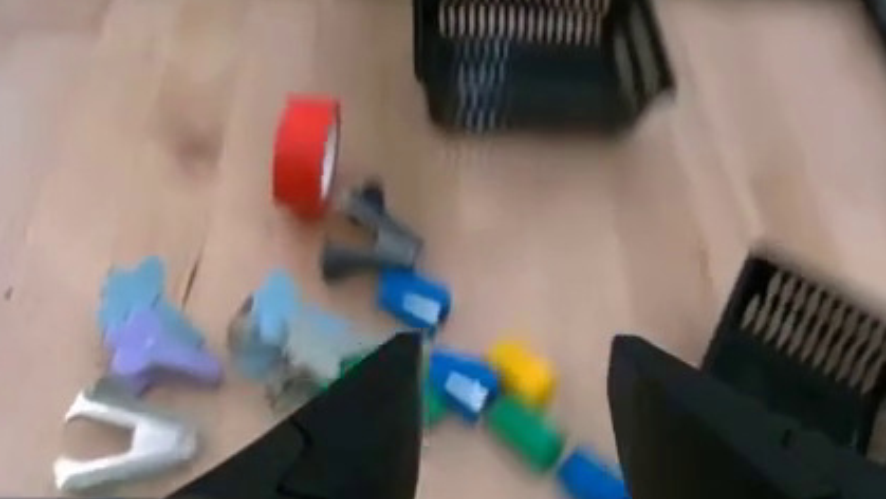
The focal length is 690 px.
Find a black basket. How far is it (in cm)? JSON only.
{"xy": [540, 51], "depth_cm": 48.0}
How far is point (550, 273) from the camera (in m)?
0.389
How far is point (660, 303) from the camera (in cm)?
38.8
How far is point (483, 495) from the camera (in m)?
0.320
